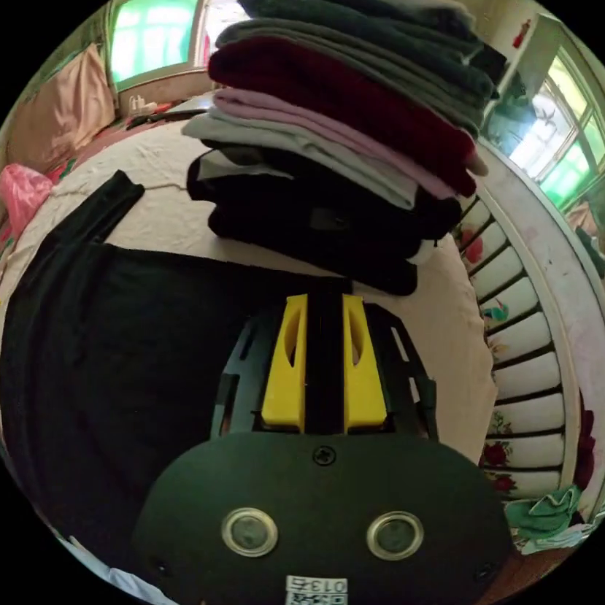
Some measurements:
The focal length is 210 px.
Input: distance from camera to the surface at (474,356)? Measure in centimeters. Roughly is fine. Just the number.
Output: 25
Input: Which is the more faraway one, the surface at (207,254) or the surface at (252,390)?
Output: surface at (207,254)
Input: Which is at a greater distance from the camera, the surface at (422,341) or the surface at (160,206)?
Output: surface at (160,206)
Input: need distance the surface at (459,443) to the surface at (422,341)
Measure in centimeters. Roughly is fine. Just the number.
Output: 16
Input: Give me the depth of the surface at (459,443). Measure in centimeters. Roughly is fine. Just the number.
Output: 19
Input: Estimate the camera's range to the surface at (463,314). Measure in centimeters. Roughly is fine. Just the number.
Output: 28
